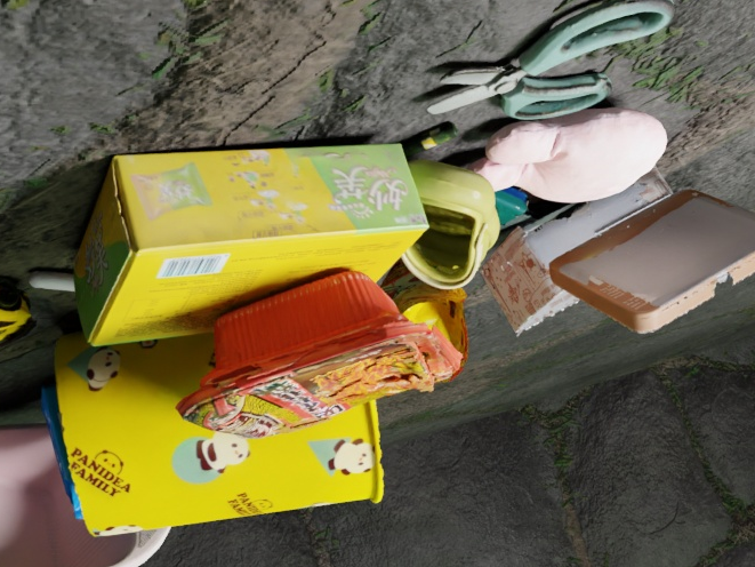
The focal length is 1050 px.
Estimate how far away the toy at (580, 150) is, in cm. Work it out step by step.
Edges: (469, 167), (666, 131)
Real span ~ 15.9 cm
Span in pixels = sqrt((666 - 469)**2 + (167 - 131)**2) = 200 px
Depth = focal length * real span / span in pixels = 1050 * 15.9 / 200 = 83.5 cm
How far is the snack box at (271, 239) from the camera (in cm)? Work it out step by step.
Edges: (74, 259), (427, 223)
Real span ~ 24.7 cm
Span in pixels = sqrt((427 - 74)**2 + (259 - 223)**2) = 355 px
Depth = focal length * real span / span in pixels = 1050 * 24.7 / 355 = 73.1 cm
